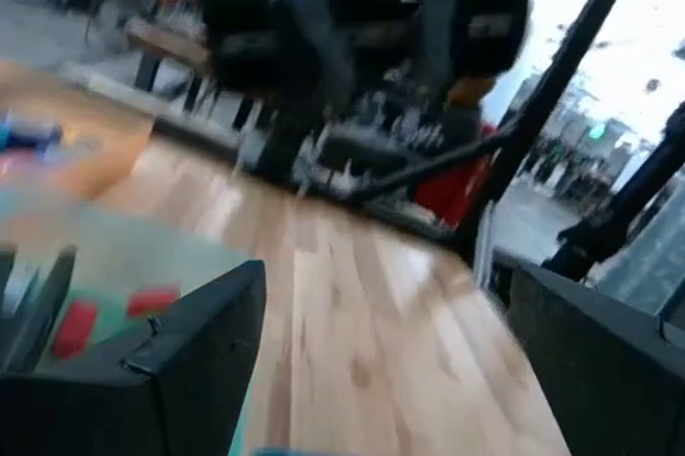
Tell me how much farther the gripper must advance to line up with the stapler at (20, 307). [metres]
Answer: 0.136 metres
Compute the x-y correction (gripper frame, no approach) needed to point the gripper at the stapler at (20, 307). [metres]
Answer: Left by 0.209 metres, then down by 0.089 metres
